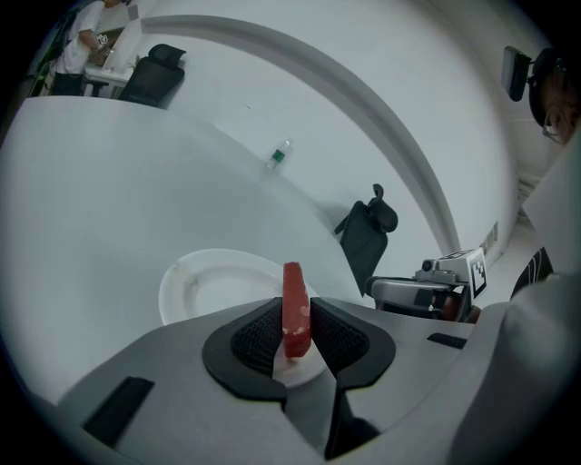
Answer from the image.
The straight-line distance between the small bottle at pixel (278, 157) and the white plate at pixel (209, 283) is 0.830 meters.
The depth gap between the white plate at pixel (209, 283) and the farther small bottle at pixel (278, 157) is 0.668 meters.
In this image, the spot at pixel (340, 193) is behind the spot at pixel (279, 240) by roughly 0.620 meters.
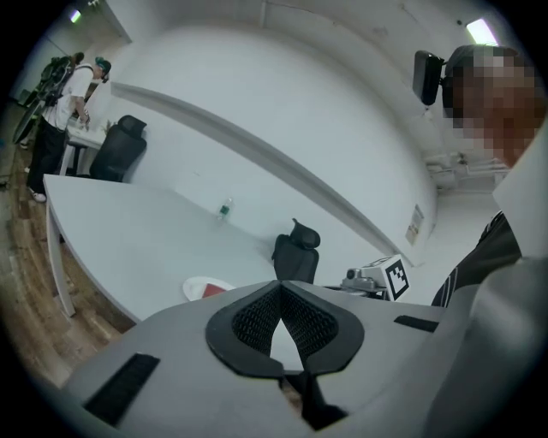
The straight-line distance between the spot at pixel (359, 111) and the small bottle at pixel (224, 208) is 1.702 meters.
